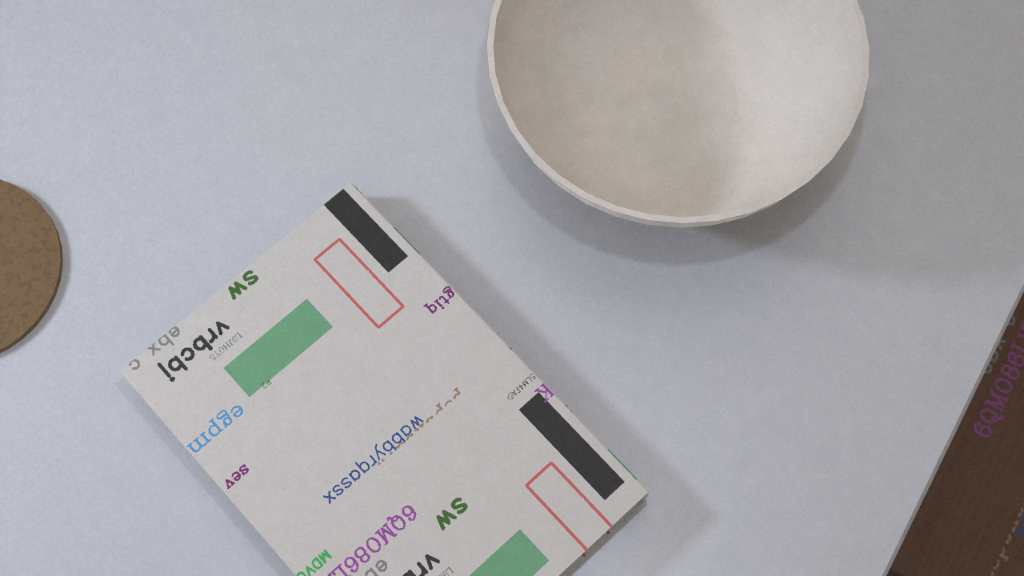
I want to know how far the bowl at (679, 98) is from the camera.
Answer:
78.3 centimeters.
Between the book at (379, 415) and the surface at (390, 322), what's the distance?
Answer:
4.7 centimeters.
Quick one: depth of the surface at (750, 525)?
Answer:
71.0 centimeters.
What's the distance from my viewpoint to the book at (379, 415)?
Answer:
71.0 centimeters.
